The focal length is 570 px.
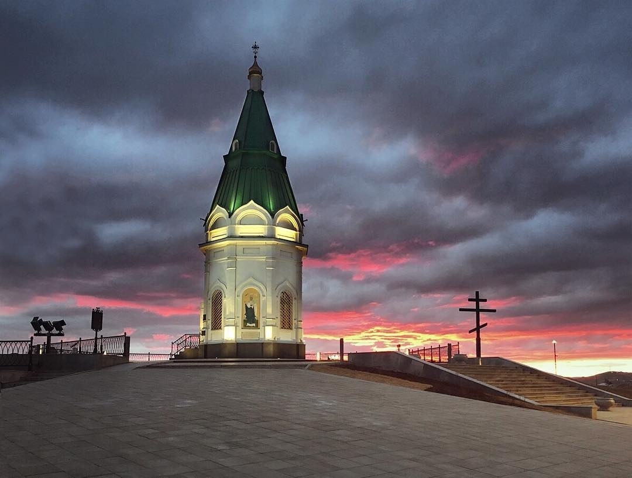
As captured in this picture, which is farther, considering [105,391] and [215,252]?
[215,252]

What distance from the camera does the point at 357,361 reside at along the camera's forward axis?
1154 inches

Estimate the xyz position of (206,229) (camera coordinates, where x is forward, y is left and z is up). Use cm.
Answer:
(3938, 752, 65)

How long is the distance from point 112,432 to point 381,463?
5.21m

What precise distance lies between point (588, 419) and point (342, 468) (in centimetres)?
1207

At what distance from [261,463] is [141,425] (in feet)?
12.0

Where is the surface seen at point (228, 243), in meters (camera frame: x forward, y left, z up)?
(37.16, 5.69, -0.27)

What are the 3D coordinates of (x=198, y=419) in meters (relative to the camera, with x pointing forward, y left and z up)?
(12.50, 2.58, -3.94)

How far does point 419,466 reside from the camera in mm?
9477

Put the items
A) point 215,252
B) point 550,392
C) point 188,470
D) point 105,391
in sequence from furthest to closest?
point 215,252, point 550,392, point 105,391, point 188,470

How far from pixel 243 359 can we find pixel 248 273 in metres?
6.56

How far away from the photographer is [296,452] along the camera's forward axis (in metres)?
9.98

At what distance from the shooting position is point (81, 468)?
8.38 metres

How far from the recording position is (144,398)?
15.6 m

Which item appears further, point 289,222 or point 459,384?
point 289,222

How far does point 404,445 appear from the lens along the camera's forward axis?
1100cm

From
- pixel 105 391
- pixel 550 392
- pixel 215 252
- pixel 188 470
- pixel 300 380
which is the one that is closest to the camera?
pixel 188 470

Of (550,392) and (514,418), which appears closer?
(514,418)

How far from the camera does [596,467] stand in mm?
10328

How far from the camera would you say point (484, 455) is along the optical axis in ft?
34.9

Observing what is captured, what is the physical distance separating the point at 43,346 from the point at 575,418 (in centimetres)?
2655

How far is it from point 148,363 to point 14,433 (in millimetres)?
18737

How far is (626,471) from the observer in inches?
400
